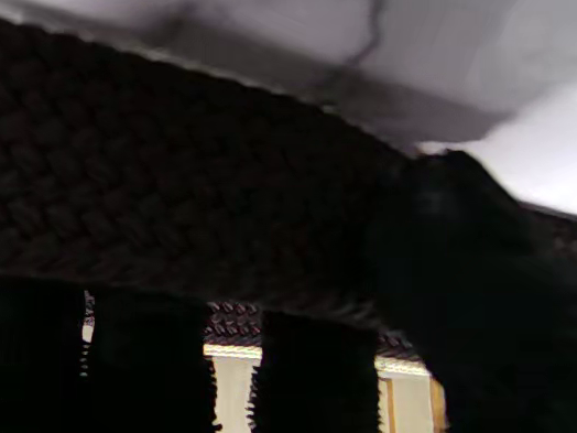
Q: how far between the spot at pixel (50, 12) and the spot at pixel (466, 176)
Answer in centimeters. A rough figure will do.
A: 6
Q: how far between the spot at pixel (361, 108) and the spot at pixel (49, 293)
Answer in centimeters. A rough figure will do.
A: 6
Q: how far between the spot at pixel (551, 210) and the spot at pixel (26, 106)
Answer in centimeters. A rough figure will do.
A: 12
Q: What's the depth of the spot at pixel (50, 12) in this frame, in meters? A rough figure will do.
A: 0.07
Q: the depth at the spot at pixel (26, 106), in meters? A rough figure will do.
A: 0.07
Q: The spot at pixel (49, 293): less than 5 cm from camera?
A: nope
